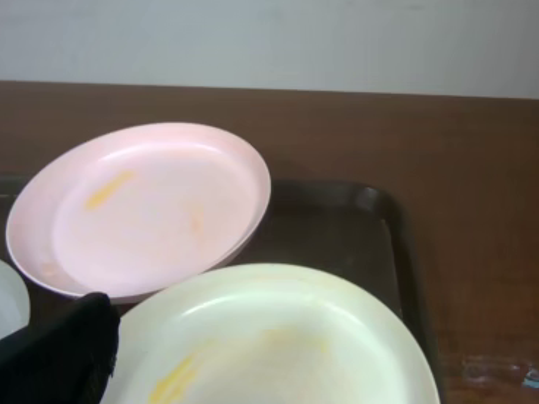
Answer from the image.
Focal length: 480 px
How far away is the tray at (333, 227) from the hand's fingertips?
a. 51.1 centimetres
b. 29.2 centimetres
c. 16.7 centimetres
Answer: b
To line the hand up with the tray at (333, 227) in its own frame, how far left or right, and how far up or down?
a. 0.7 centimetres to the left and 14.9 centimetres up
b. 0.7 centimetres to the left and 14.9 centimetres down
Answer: b
